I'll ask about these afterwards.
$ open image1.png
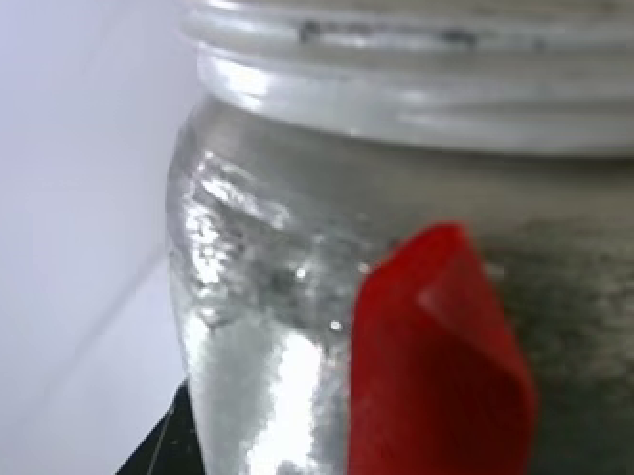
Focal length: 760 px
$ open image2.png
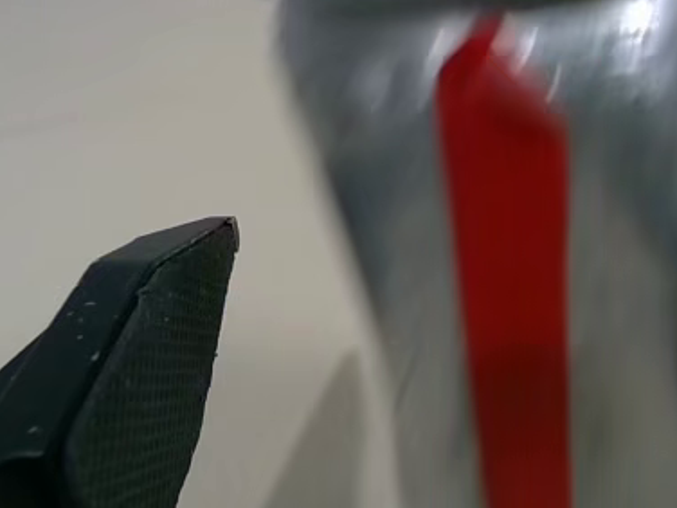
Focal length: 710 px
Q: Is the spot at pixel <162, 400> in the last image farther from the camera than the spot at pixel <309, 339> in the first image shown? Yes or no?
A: Yes
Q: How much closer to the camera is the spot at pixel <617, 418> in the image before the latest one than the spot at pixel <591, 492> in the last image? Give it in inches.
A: 1 in
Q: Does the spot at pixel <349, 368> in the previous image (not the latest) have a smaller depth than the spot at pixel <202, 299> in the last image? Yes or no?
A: Yes
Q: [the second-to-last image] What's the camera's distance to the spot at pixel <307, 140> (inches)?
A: 2 in
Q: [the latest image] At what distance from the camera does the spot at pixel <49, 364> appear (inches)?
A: 3 in
